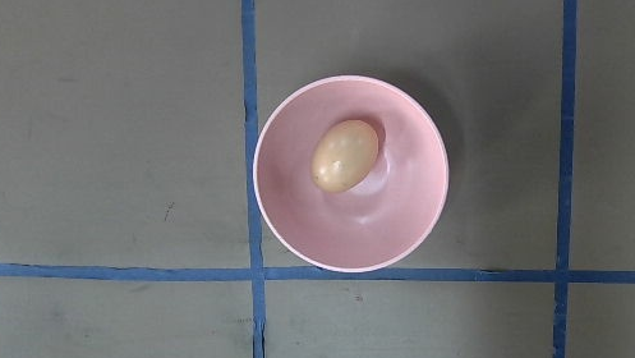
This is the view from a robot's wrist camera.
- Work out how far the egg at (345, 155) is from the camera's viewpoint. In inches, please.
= 16.7
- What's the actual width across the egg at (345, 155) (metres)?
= 0.058
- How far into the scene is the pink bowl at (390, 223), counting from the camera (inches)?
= 17.4
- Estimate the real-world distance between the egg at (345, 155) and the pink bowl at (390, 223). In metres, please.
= 0.062
